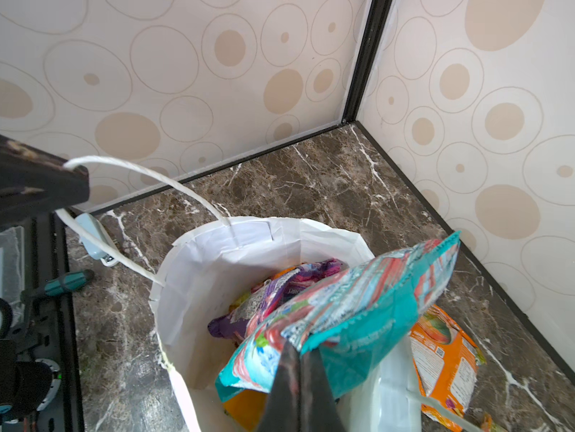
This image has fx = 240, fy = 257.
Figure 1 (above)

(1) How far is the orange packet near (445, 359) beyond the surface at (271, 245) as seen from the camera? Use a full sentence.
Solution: Measured from the camera, the orange packet near (445, 359) sits behind the surface at (271, 245) by 4.2 inches.
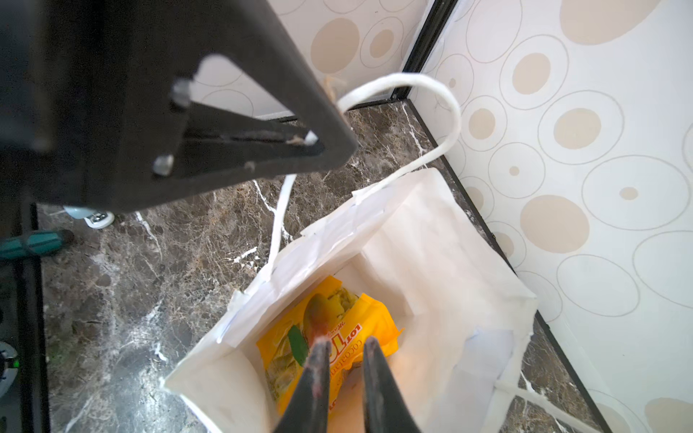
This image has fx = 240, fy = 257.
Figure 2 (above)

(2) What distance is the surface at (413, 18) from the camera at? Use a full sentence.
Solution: The picture puts the surface at (413, 18) at a depth of 19.9 inches.
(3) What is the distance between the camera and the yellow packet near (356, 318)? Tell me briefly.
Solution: The depth of the yellow packet near (356, 318) is 10.1 inches.
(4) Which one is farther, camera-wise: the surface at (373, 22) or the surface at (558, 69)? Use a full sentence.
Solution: Ranking the surface at (373, 22) and the surface at (558, 69) by depth, the farther comes out as the surface at (373, 22).
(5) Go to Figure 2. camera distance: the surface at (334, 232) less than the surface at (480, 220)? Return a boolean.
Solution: true
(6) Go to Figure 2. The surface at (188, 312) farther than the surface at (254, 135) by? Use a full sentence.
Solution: The depth gap between the surface at (254, 135) and the farther surface at (188, 312) is 9.9 inches.
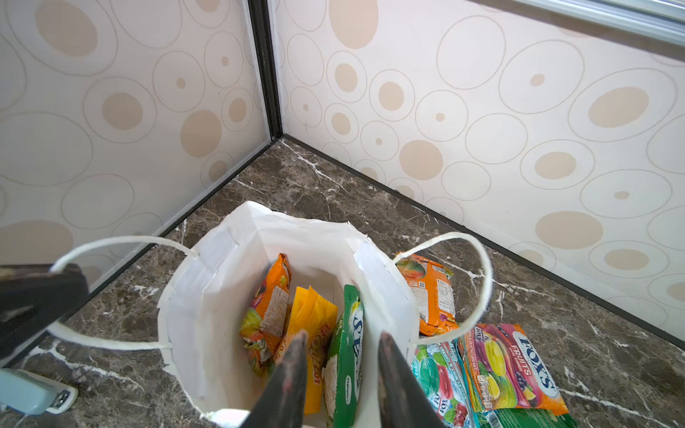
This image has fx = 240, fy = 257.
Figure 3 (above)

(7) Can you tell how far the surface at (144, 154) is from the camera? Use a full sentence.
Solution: In camera coordinates, the surface at (144, 154) has a depth of 18.3 inches.
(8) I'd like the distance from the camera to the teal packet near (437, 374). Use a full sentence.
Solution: In this image, the depth of the teal packet near (437, 374) is roughly 15.2 inches.
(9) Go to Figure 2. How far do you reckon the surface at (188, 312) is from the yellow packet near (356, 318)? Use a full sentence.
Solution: The surface at (188, 312) and the yellow packet near (356, 318) sit about 9.9 inches from each other.
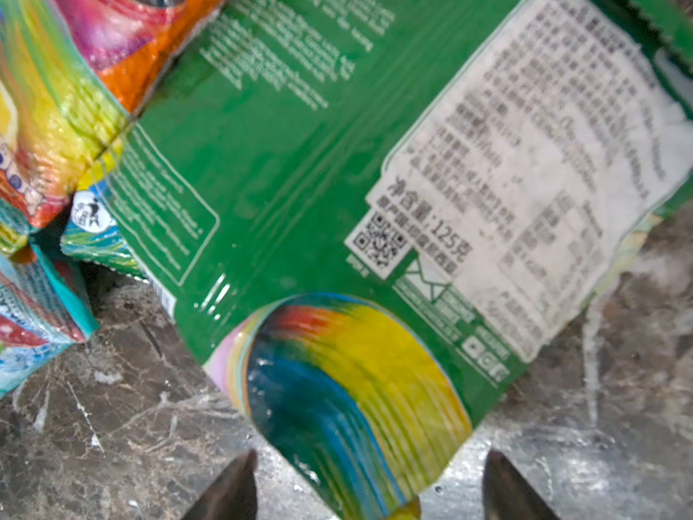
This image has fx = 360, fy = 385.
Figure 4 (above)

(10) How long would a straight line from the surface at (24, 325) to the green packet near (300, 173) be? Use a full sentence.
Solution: The estimated distance from the green packet near (300, 173) to the surface at (24, 325) is 4.4 inches.
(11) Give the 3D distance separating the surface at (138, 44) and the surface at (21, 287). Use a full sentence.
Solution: The actual distance between the surface at (138, 44) and the surface at (21, 287) is close to 3.4 inches.
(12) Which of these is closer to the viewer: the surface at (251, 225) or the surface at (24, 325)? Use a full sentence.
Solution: Looking at the surface at (251, 225) and the surface at (24, 325), what sits nearer the lens is the surface at (251, 225).
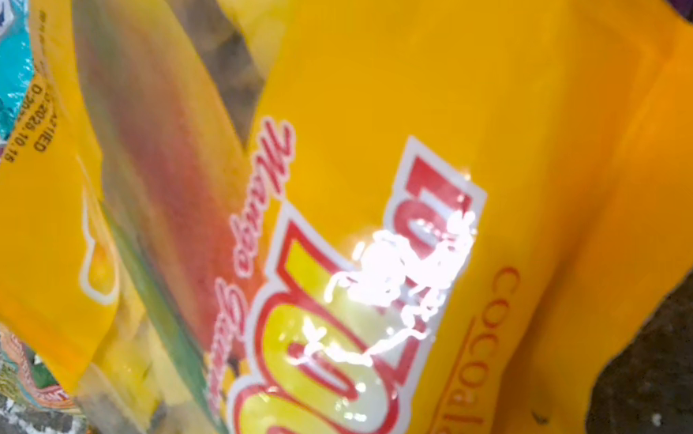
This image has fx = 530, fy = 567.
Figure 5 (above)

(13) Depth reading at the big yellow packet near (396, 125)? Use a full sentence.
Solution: The camera sees the big yellow packet near (396, 125) at a depth of 3.0 inches.
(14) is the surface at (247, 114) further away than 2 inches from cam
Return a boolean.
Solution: true
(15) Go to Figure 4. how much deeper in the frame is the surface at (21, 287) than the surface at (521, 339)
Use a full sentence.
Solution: Relative to the camera, the surface at (21, 287) is deeper than the surface at (521, 339) by 1.8 inches.
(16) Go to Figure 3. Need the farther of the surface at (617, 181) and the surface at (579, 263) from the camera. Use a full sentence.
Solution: Of the surface at (617, 181) and the surface at (579, 263), the one with the larger depth is the surface at (579, 263).
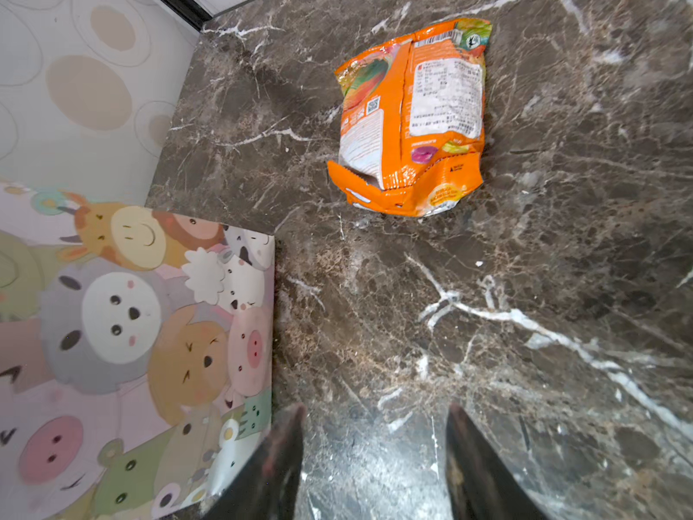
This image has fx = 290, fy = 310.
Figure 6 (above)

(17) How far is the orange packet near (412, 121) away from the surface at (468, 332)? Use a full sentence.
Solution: The distance of the orange packet near (412, 121) from the surface at (468, 332) is about 5.4 inches.
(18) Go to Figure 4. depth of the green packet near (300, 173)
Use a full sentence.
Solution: Seen from the camera, the green packet near (300, 173) lies at a depth of 3.2 inches.
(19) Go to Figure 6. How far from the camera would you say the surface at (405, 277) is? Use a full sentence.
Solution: Seen from the camera, the surface at (405, 277) lies at a depth of 8.7 inches.
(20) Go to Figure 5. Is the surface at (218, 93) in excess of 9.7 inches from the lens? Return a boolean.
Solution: false
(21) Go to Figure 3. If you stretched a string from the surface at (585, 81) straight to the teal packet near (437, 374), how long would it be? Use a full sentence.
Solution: The estimated distance from the teal packet near (437, 374) to the surface at (585, 81) is 18.7 inches.
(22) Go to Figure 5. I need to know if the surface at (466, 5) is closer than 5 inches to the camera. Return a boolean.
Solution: true
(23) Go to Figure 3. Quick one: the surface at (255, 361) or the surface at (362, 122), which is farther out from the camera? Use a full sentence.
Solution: Comparing how far the surface at (362, 122) and the surface at (255, 361) are from the camera, the farther is the surface at (362, 122).
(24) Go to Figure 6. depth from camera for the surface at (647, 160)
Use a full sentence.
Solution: Along the camera's viewing axis, the surface at (647, 160) is 5.7 inches out.
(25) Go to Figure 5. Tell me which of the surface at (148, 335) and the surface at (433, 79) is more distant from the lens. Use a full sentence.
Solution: Looking at the surface at (148, 335) and the surface at (433, 79), the one further back is the surface at (148, 335).
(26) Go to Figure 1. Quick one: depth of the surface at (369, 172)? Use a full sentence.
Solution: Seen from the camera, the surface at (369, 172) lies at a depth of 23.4 inches.
